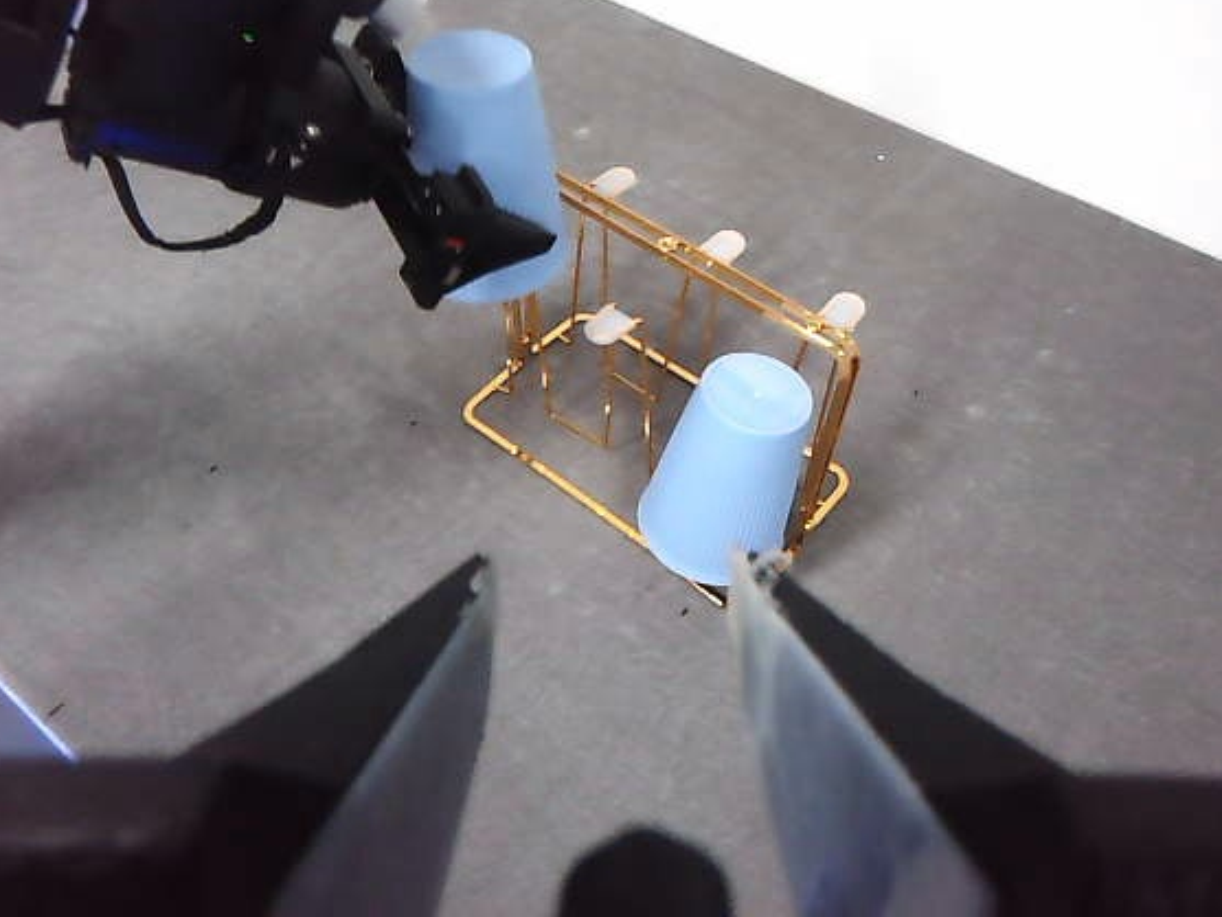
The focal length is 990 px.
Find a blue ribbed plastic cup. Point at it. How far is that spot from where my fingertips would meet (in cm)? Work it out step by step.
Where the fingertips would meet: at (630, 578), depth ≈ 13.4 cm
Blue ribbed plastic cup: at (718, 499), depth ≈ 48.3 cm
Forward = object depth − fingertip depth = 48.3 − 13.4 = 34.9 cm
Right of the fingertips ≈ 4.3 cm
Down from the fingertips ≈ 2.9 cm
Total distance = √(forward² + right² + down²) = √(34.9² + 4.3² + 2.9²) = 35.3 cm
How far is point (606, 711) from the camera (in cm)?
51.6
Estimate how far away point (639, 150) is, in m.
0.83
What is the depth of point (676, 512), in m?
0.50
